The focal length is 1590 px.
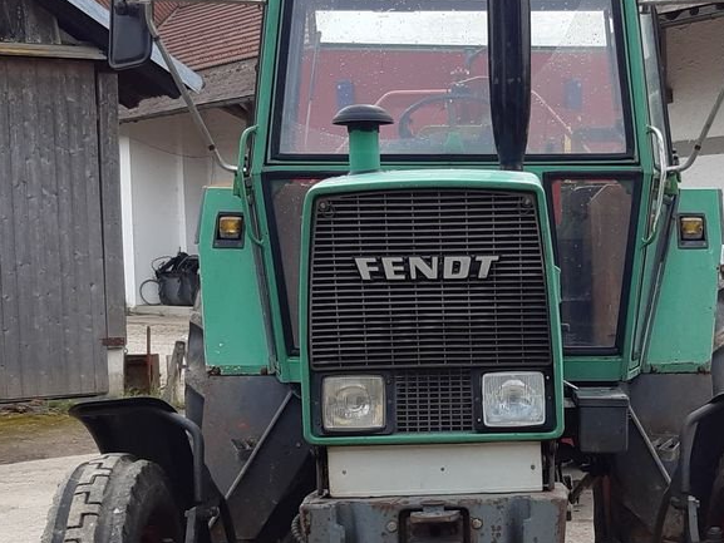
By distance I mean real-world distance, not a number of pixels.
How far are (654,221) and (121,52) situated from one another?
172 centimetres

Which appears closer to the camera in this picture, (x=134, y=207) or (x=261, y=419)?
(x=261, y=419)

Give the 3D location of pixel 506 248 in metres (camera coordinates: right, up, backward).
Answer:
(0.34, 0.05, -3.68)

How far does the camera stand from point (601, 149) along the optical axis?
185 inches

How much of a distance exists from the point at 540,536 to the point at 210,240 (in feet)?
6.35

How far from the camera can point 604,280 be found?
466 cm

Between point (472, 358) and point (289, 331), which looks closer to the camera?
point (472, 358)

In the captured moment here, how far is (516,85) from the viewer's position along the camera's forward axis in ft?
12.1

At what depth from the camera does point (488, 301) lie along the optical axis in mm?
3687

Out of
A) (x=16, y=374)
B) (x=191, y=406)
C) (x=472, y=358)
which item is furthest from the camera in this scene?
(x=16, y=374)

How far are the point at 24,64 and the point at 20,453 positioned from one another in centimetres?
371

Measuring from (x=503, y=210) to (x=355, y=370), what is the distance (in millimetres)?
509

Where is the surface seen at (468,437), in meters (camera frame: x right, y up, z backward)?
(0.25, -0.38, -3.66)

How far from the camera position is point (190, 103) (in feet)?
16.9

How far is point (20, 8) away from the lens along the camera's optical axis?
13.2m

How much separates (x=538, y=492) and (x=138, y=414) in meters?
1.19

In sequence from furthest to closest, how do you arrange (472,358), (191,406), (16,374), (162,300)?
1. (162,300)
2. (16,374)
3. (191,406)
4. (472,358)

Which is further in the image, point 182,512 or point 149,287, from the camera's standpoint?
point 149,287

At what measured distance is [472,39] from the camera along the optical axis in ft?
16.0

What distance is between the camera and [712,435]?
4.16 metres

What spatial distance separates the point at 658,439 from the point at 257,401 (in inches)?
49.8

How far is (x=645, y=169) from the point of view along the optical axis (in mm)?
4644

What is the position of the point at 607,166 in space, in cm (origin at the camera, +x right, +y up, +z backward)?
(73, 31, -467)
